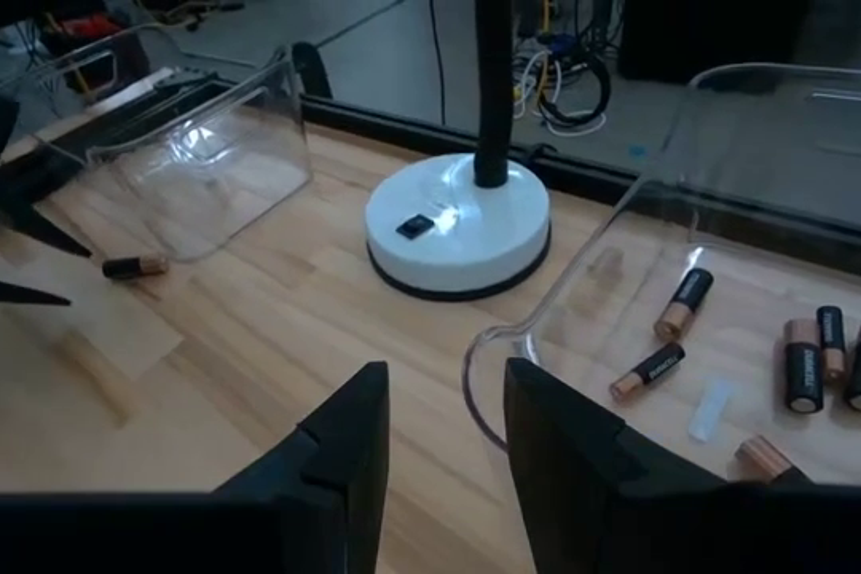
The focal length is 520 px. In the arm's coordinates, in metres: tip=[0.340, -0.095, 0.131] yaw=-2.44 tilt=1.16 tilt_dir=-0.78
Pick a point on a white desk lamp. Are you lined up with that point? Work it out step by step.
White desk lamp: pixel (458, 228)
Where the gripper would land if lowered vertically: below the image
Gap right in the image ~ 0.012 m
Gap up in the image ~ 0.194 m
Image right, in the arm's axes = (cos(yaw), sin(yaw)) = (cos(-2.44), sin(-2.44)) = (-0.764, -0.645)
Image up, in the arm's axes = (-sin(yaw), cos(yaw)) = (0.645, -0.764)
Move = gap right * image right + gap up * image up = 0.012 * (-0.764, -0.645) + 0.194 * (0.645, -0.764) = (0.116, -0.156) m
New position = tip + move = (0.340, -0.095) + (0.116, -0.156) = (0.456, -0.251) m
Distance to move = sqrt(0.116**2 + (-0.156)**2) = 0.194 m
Lined up (within 0.02 m)? 0.194 >= 0.02, so no
